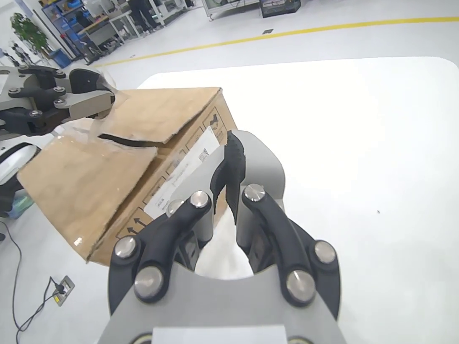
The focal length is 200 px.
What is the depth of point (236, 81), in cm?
60.6
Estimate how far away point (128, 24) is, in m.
4.614
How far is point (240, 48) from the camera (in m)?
2.325
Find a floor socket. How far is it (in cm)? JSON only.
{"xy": [68, 284], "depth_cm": 101.1}
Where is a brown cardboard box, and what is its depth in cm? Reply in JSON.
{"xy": [90, 181], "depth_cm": 23.4}
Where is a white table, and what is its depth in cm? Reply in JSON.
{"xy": [366, 142], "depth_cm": 32.5}
